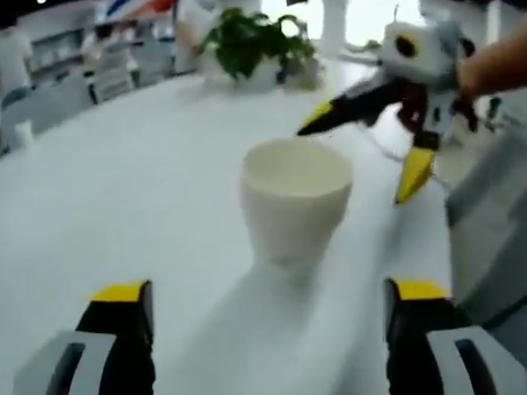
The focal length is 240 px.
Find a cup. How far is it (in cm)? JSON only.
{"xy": [295, 178], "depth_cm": 14.9}
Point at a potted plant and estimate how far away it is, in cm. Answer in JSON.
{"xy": [249, 46], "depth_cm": 68.6}
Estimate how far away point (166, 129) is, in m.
0.53
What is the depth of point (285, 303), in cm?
18.5
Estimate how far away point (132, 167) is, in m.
0.39
